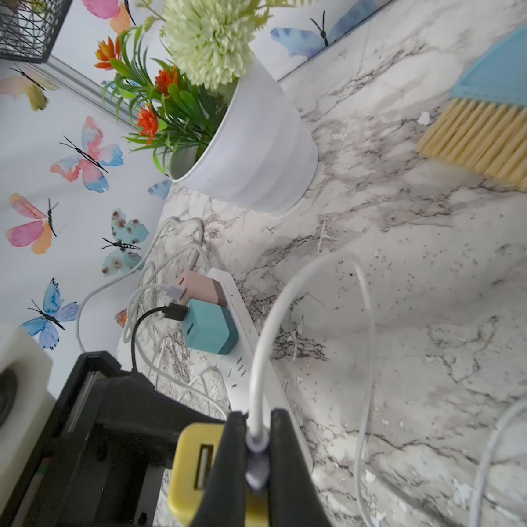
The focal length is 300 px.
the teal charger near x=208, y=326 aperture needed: 0.05 m
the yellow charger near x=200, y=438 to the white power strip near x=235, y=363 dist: 0.18 m
